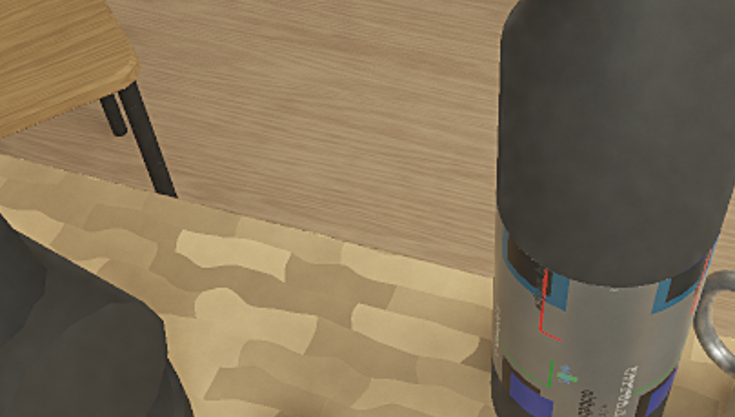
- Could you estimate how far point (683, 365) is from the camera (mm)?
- 501 mm
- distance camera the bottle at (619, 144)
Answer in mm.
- 294 mm
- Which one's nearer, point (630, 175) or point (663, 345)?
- Point (630, 175)
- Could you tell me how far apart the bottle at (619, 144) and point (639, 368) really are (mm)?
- 140 mm
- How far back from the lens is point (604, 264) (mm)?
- 342 mm
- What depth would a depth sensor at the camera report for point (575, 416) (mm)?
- 429 mm
